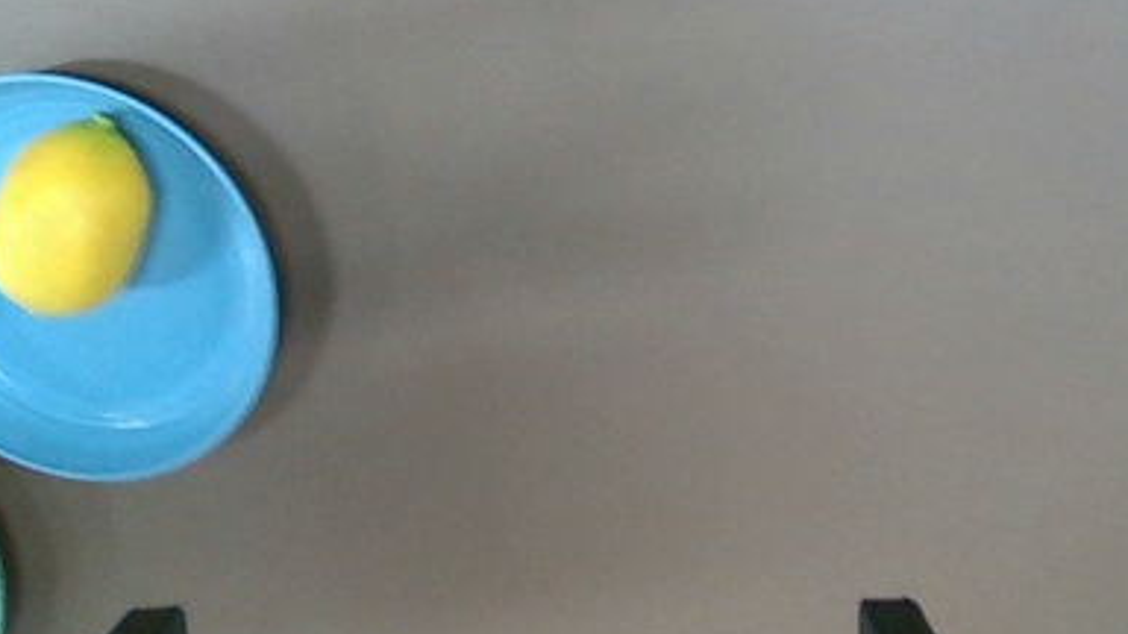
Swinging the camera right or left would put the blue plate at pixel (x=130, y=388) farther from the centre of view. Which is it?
right
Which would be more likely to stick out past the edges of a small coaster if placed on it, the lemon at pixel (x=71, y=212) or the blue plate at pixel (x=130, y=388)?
the blue plate
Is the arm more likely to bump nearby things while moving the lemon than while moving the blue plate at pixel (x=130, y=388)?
no
